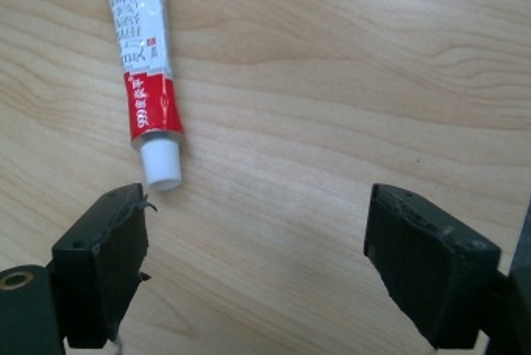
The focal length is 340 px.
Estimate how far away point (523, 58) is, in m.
0.15
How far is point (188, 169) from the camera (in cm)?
14.4
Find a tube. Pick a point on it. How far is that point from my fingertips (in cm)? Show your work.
Where the fingertips would meet: at (255, 207), depth ≈ 11.2 cm
Tube: at (156, 141), depth ≈ 12.9 cm
Forward = object depth - fingertip depth = 12.9 - 11.2 = 1.7 cm
Right of the fingertips ≈ -3.6 cm
Down from the fingertips ≈ -2.4 cm
Total distance = sqrt(forward^2 + right^2 + down^2) = sqrt(1.7^2 + (-3.6)^2 + (-2.4)^2) = 4.6 cm
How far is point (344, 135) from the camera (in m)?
0.14
